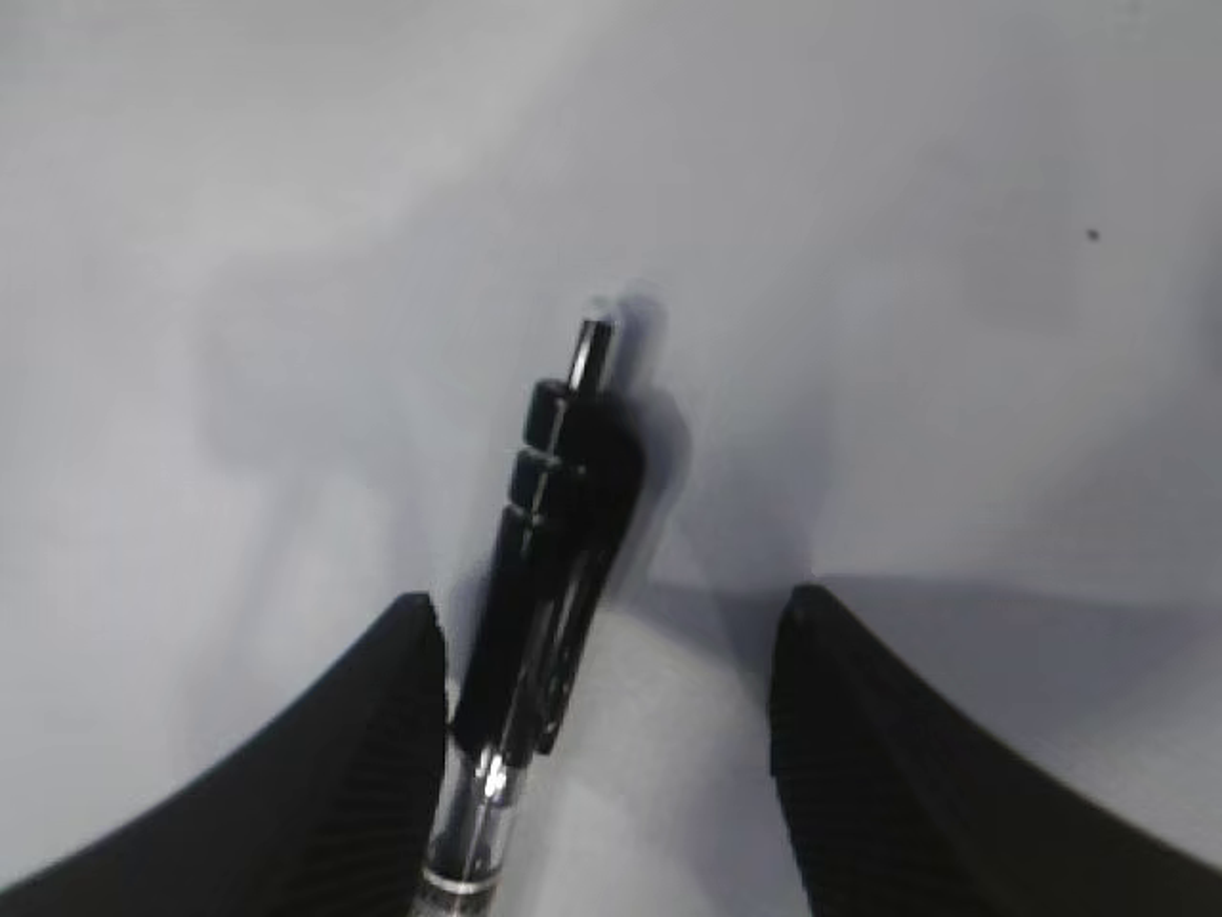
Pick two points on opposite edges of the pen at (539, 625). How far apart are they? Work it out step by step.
Physical size ≈ 1.4 cm
Edge pixels: (483, 611), (585, 637)
Size in pixels = √((585 − 483)² + (637 − 611)²) = 105 px
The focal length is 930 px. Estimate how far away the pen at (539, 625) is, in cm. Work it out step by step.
Depth = focal length × physical size / size in pixels = 930 × 1.4 / 105 = 12.4 cm
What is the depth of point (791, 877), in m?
0.128
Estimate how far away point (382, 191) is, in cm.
12.0
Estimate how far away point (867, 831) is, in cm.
8.5
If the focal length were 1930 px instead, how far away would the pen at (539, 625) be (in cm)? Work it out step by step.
Depth = focal length × physical size / size in pixels = 1930 × 1.4 / 105 = 25.7 cm
